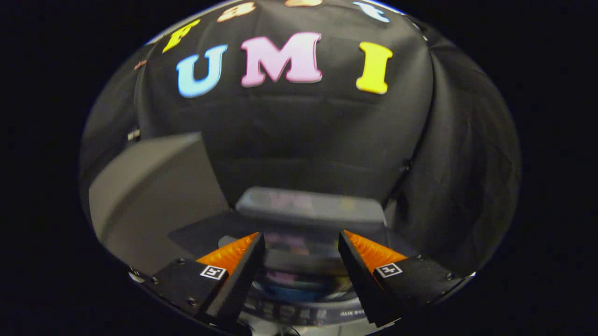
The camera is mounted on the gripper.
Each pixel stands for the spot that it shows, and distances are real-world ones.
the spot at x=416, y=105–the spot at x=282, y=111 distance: 0.612m
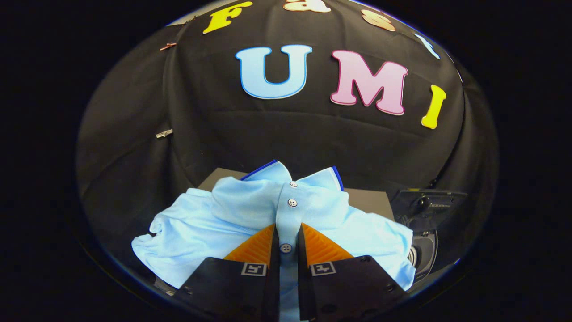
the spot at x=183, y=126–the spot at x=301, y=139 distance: 0.771m
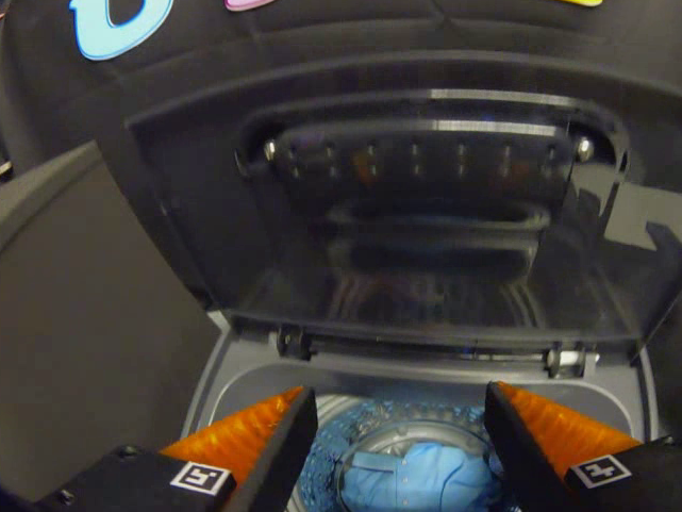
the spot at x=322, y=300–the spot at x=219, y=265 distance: 0.099m
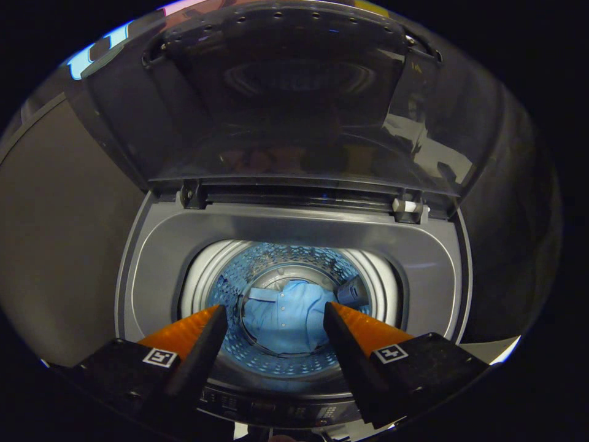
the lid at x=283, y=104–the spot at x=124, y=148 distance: 0.210m
